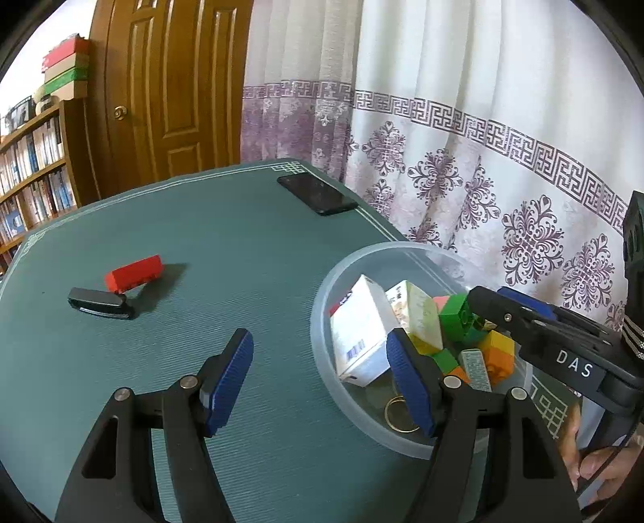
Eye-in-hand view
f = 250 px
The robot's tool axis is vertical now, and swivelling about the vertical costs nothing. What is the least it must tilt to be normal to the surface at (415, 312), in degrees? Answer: 28
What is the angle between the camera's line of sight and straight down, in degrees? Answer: 50
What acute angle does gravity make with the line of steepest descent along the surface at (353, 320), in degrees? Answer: 30
